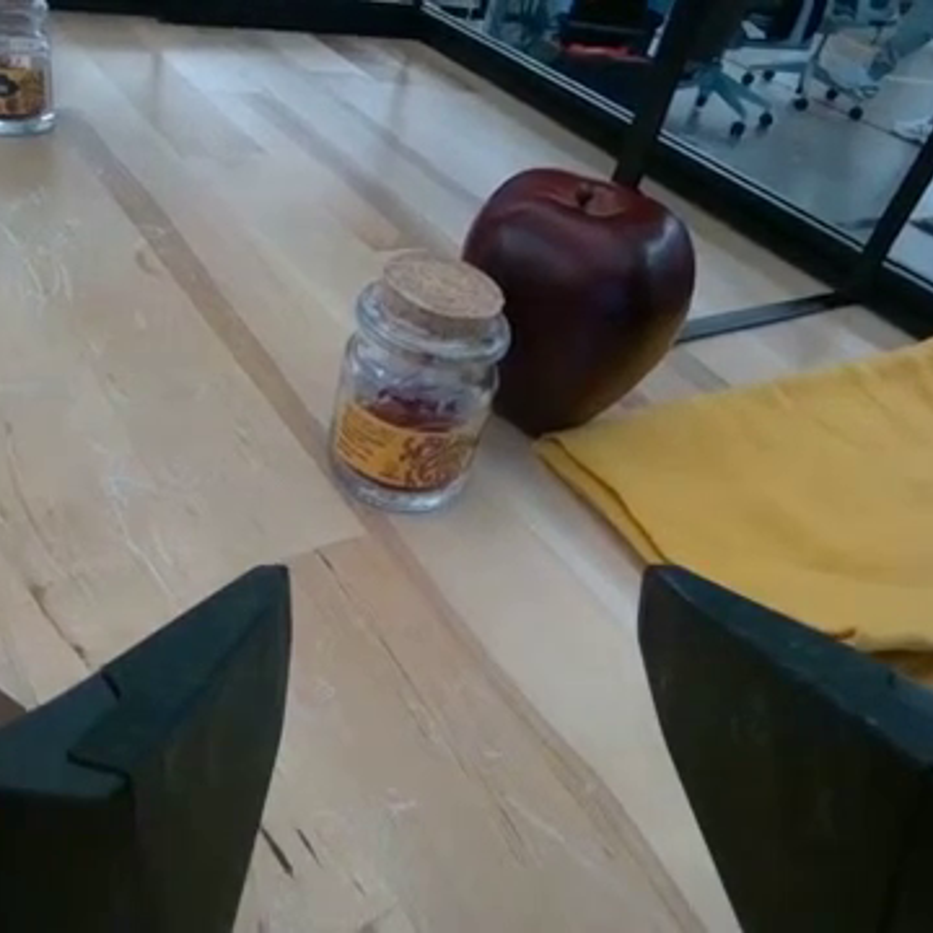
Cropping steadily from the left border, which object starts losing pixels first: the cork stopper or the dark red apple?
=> the cork stopper
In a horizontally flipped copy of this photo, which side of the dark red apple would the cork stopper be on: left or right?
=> right
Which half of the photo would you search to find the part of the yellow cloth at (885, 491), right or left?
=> right
